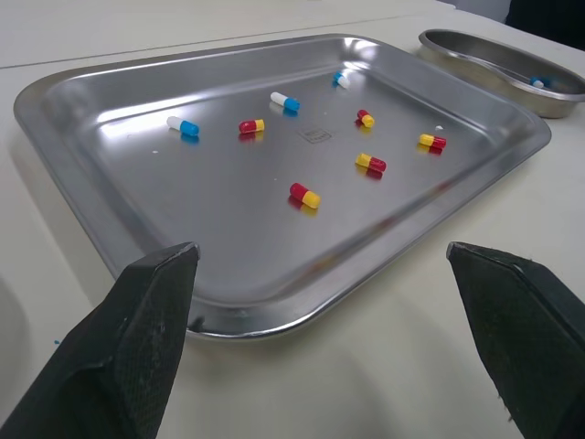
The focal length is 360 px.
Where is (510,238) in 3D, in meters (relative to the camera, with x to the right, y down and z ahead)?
(0.118, 0.009, 0.196)

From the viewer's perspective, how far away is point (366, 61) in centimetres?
34.4

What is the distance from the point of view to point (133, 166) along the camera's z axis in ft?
0.634

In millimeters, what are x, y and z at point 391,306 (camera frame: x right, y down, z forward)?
(41, 36, 152)

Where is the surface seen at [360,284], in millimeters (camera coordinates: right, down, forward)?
(23, 23, 128)

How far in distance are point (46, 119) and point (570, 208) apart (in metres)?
0.306

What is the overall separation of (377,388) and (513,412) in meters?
0.058

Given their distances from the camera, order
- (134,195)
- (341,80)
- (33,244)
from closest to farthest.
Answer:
(33,244) → (134,195) → (341,80)

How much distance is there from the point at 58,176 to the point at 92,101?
0.304 feet

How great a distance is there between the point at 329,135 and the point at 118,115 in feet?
0.451

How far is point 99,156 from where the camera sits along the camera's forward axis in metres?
0.195

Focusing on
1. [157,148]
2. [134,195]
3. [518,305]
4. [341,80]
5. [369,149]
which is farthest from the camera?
[341,80]

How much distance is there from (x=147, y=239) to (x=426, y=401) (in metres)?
0.126

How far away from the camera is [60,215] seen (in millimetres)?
162

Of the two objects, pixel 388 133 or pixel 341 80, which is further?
pixel 341 80

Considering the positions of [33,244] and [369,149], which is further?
[369,149]

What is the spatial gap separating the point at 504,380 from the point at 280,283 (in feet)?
0.296

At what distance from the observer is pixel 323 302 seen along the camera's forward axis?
0.119m

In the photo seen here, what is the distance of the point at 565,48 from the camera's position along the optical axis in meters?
0.527

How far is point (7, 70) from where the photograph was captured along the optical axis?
0.840 ft

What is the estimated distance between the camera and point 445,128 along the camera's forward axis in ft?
0.927

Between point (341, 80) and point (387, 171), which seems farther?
point (341, 80)

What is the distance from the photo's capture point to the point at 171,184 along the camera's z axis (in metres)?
0.187
